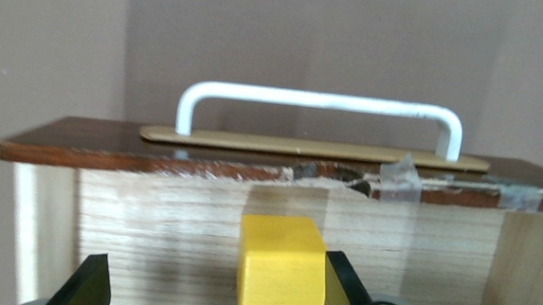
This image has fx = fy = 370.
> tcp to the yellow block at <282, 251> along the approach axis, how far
3.7 cm forward.
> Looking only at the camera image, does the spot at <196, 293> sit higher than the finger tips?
No.
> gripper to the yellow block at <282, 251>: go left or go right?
Right, judging by the image.
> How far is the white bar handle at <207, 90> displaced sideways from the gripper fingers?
0.8 cm left.
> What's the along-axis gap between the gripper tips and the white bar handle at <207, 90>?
Still 4.5 cm.
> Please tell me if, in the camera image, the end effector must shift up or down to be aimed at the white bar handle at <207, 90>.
Nudge it up.
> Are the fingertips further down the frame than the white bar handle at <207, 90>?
Yes.
